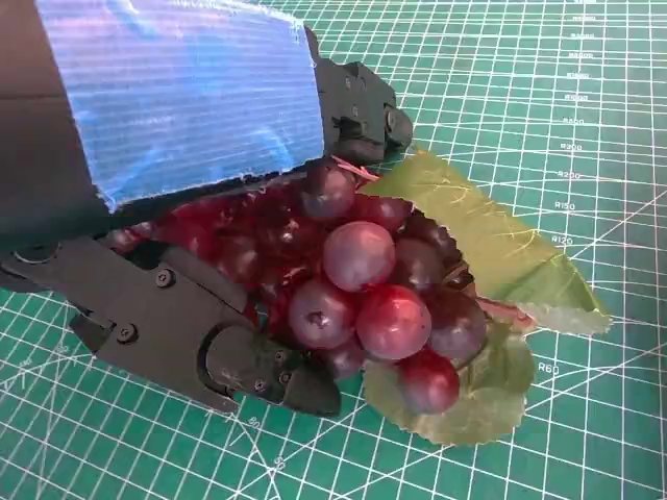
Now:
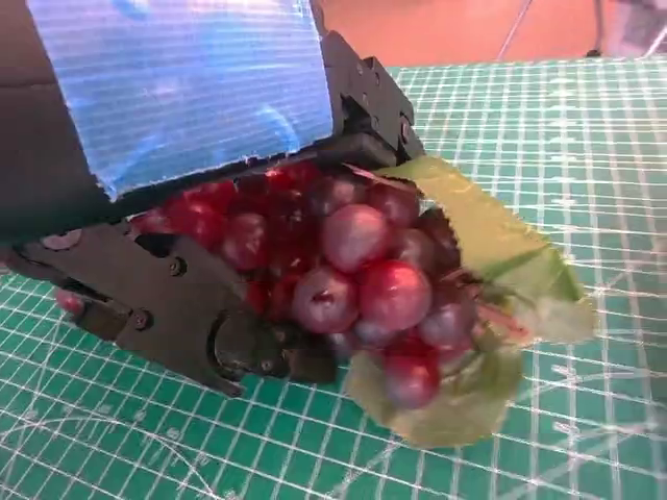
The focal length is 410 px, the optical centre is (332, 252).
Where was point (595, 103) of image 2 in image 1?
[620, 35]
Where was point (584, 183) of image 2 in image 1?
[594, 131]
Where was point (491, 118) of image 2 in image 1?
[506, 49]
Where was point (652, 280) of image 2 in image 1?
[645, 238]
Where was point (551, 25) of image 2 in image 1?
out of view
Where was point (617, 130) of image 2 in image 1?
[637, 70]
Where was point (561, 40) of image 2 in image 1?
out of view
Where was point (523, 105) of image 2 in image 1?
[542, 35]
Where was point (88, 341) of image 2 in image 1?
hidden
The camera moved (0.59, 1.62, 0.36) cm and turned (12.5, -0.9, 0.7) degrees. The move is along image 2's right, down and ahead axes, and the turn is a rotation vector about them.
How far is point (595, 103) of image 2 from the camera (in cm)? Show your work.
In image 1: (620, 35)
Lens distortion: small
With the camera's turn undone = (620, 35) rotated by (-12.5, 0.9, -0.7) degrees = (603, 134)
Shift in y = 134 - 103 = 31 px
Pixels from centre = 134 - 252 = -118 px
Depth = (focal length · move down - pixels from centre · move ahead) / shift = (410 · 1.62 - (-118) · 0.36) / 31 = (664.2 - (-42.48)) / 31 = 706.68 / 31 = 22.8 cm
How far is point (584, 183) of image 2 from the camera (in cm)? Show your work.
In image 1: (594, 131)
Lens distortion: small
With the camera's turn undone = (594, 131) rotated by (-12.5, 0.9, -0.7) degrees = (592, 220)
Shift in y = 220 - 183 = 37 px
Pixels from centre = 220 - 252 = -32 px
Depth = (focal length · move down - pixels from centre · move ahead) / shift = (410 · 1.62 - (-32) · 0.36) / 37 = (664.2 - (-11.52)) / 37 = 675.72 / 37 = 18.3 cm
